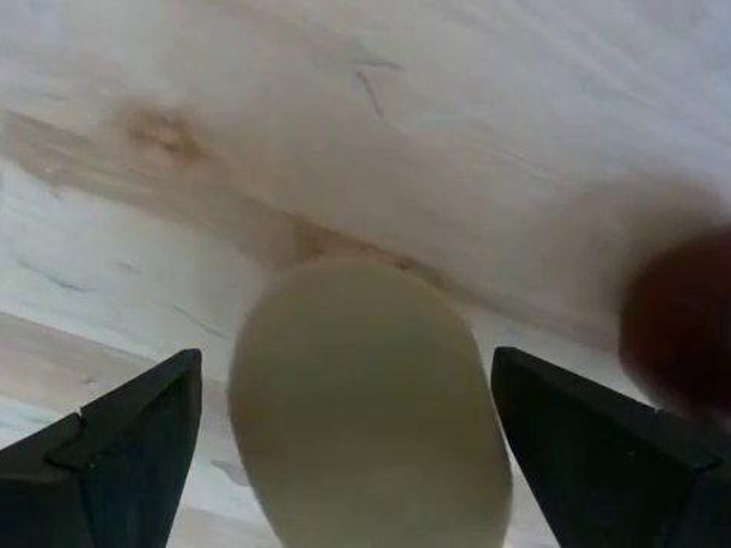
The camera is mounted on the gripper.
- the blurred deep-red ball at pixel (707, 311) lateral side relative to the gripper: right
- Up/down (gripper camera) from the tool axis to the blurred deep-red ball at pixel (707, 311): up
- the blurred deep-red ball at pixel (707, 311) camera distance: 0.094m
